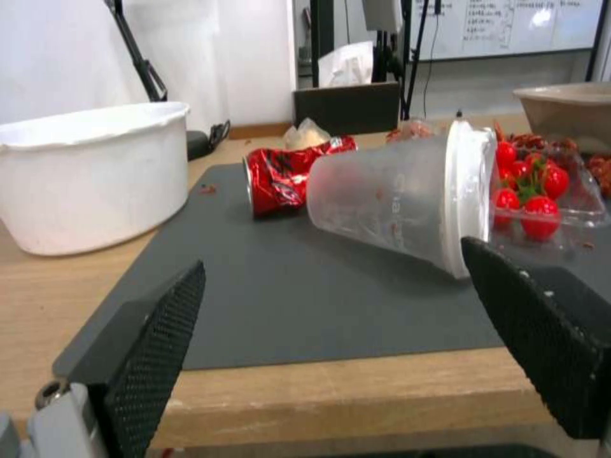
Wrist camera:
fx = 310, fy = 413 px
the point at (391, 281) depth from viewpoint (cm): 23.0
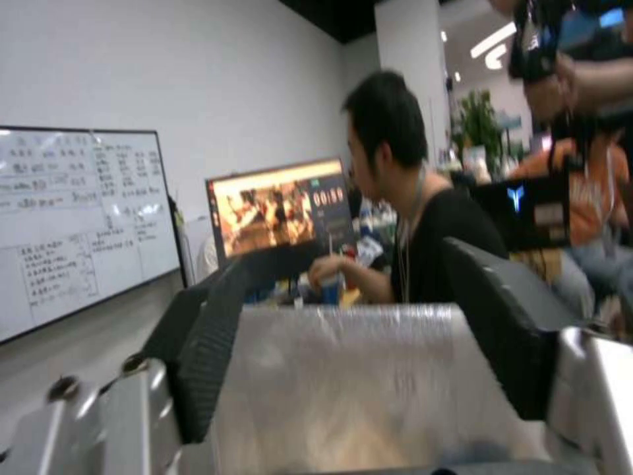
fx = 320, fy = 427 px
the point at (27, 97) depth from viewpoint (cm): 187.6
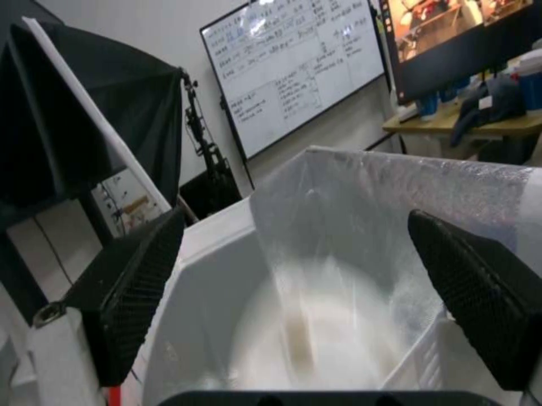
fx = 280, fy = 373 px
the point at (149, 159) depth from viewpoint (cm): 111.3
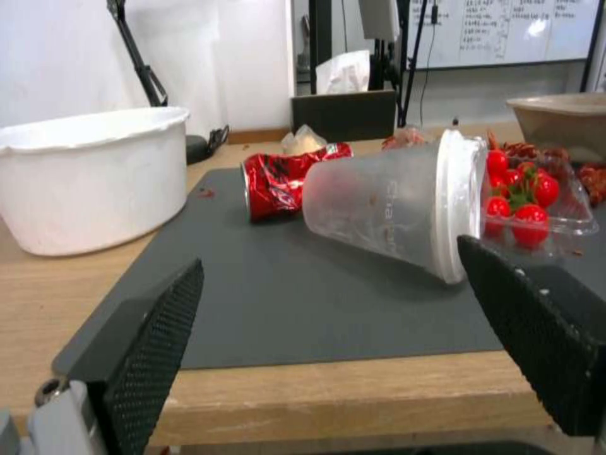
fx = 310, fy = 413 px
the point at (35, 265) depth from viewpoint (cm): 31.0
